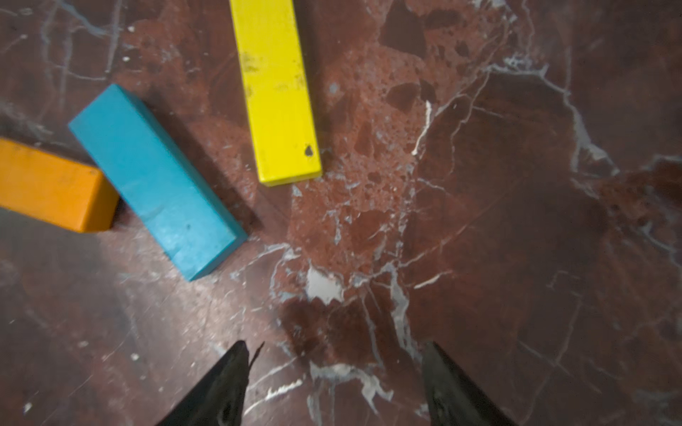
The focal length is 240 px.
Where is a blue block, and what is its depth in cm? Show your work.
Pixel: (162, 187)
Edge pixels: (94, 100), (220, 262)
Size in the image = √((220 − 94)² + (262 − 100)²) = 205 px
True size ≈ 9.2 cm
Depth = focal length × true size / size in the image = 240 × 9.2 / 205 = 10.8 cm
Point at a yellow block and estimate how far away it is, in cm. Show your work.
Pixel: (271, 59)
Edge pixels: (245, 93), (306, 83)
Size in the image = √((306 − 245)² + (93 − 83)²) = 62 px
True size ≈ 2.9 cm
Depth = focal length × true size / size in the image = 240 × 2.9 / 62 = 11.2 cm
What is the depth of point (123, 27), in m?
0.128
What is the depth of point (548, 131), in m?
0.122
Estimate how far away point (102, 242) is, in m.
0.123
